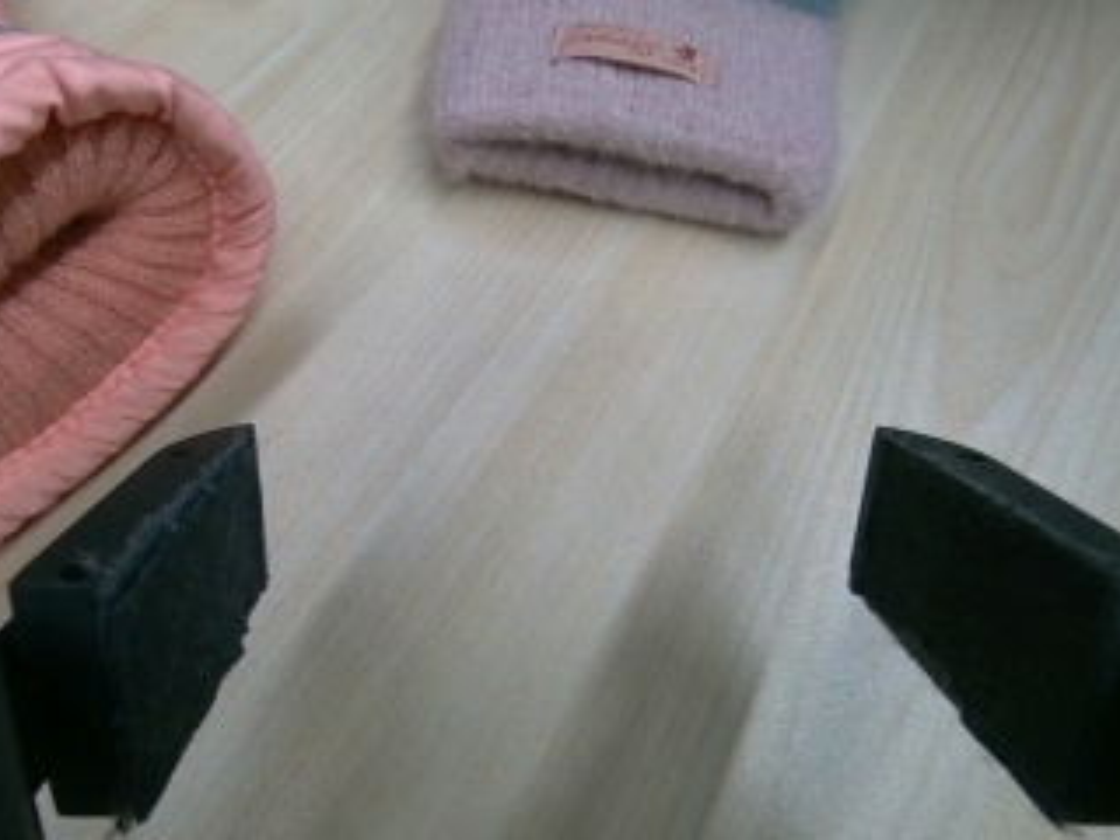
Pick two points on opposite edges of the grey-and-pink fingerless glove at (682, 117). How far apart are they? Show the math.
True size ≈ 7.9 cm
Edges: (435, 117), (834, 117)
Size in the image = 834 - 435 = 399 px
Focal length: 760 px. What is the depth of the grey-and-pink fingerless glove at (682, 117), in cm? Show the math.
Distance = focal length · true size / size in the image = 760 · 7.9 / 399 = 15.0 cm
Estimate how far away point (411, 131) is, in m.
0.161
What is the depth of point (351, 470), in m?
0.128
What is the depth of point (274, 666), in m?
0.115
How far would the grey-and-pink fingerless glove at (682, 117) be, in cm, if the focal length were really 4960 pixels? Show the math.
Distance = focal length · true size / size in the image = 4960 · 7.9 / 399 = 98.2 cm
